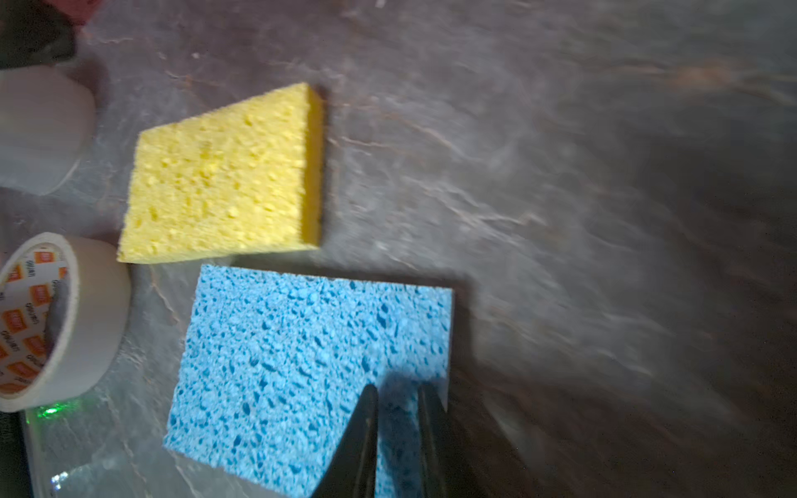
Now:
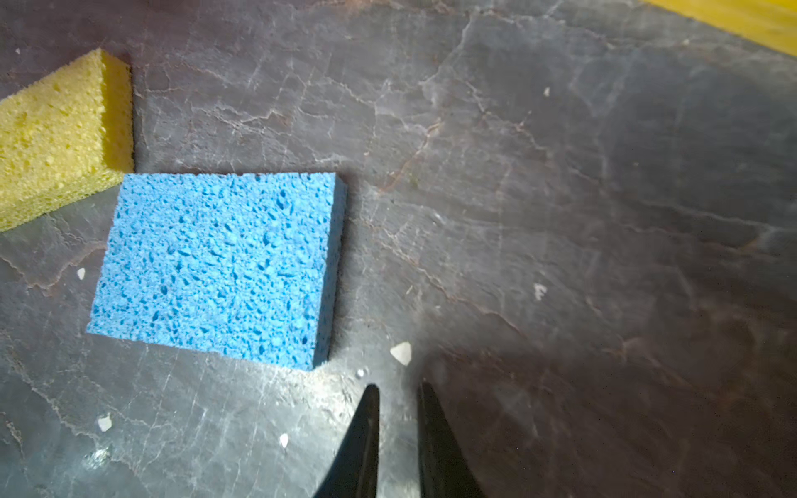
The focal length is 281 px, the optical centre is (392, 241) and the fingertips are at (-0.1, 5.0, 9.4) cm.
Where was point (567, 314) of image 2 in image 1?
out of view
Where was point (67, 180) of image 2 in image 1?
[251, 243]
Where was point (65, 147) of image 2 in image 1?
[253, 200]
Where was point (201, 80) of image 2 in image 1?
[420, 143]
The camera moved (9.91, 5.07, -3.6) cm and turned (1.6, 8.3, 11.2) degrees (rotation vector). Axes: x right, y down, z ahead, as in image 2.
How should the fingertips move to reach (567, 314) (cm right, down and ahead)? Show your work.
In image 1: out of view, so can't triangulate
Estimated depth: about 10.6 cm
Right of the camera: about 6.6 cm
Down from the camera: about 2.6 cm
Offset = (right, down, depth) - fingertips = (6.6, 2.6, 10.6) - (-0.1, 5.0, 9.4) = (6.7, -2.4, 1.2) cm
If I closed now, would that point be between the fingertips? no
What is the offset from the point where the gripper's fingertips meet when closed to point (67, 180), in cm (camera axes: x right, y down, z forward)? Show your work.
In image 1: (251, 243)
Lens distortion: small
Corrected for the turn = (251, 243) rotated by (-1.6, -8.3, -11.2) degrees = (200, 285)
Parallax in x = 200 - 67 = 133 px
Pixels from centre = 200 - 392 = -192 px
Depth = (focal length * move right - pixels from centre * move ahead) / parallax = (281 * 9.91 - (-192) * (-3.6)) / 133 = (2784.71 - 691.2) / 133 = 2093.51 / 133 = 15.7 cm
Right of the camera: about -18.2 cm
Down from the camera: about -3.2 cm
Offset = (right, down, depth) - fingertips = (-18.2, -3.2, 15.7) - (-0.1, 5.0, 9.4) = (-18.1, -8.2, 6.3) cm
If I closed now, would that point be between the fingertips? no
